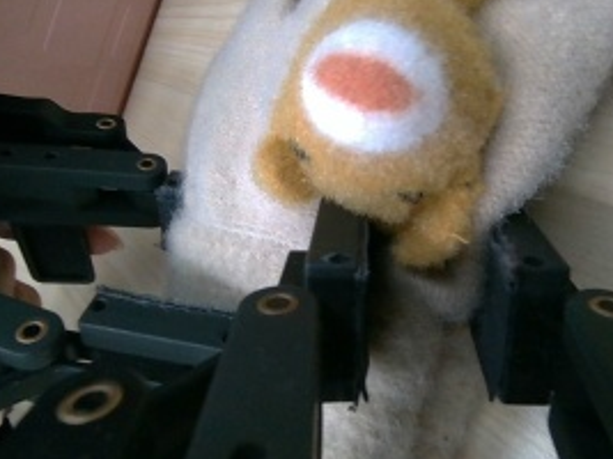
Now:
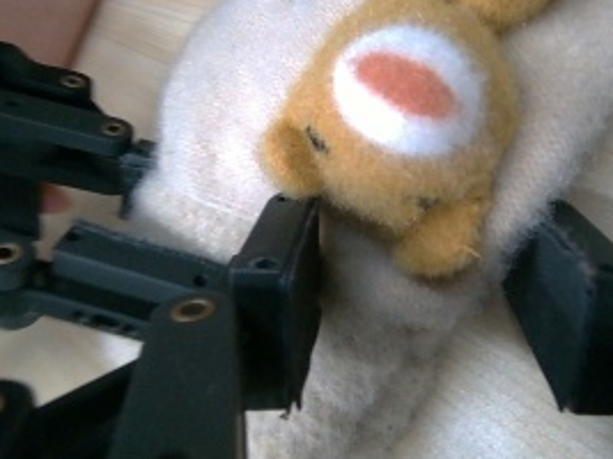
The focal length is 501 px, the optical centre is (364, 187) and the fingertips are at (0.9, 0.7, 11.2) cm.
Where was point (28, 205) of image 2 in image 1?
[79, 249]
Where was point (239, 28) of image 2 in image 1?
[243, 57]
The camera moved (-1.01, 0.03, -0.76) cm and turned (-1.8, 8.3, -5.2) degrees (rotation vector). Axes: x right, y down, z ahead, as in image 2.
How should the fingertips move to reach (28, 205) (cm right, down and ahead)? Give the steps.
Same point in image 1: (79, 249)
Lens distortion: small
With the camera's turn undone = (79, 249) rotated by (1.8, -8.3, 5.2) degrees = (-30, 206)
Shift in x = -30 − 28 = -58 px
Pixels from centre = -30 − 364 = -394 px
Depth = (focal length × move right − pixels from centre × move ahead) / shift = (501 × (-1.01) − (-394) × (-0.76)) / (-58) = (-506.01 − 299.44) / (-58) = -805.45 / (-58) = 13.9 cm
Right of the camera = (x − centre x) × depth / focal length = (28 − 364) × 13.9 / 501 = -9.3 cm
Down from the camera = (y − centre y) × depth / focal length = (205 − 187) × 13.9 / 501 = 0.5 cm
From the fingertips = (right, down, depth) − fingertips = (-9.3, 0.5, 13.9) − (0.9, 0.7, 11.2) = (-10.2, -0.2, 2.7) cm
Between the fingers? no
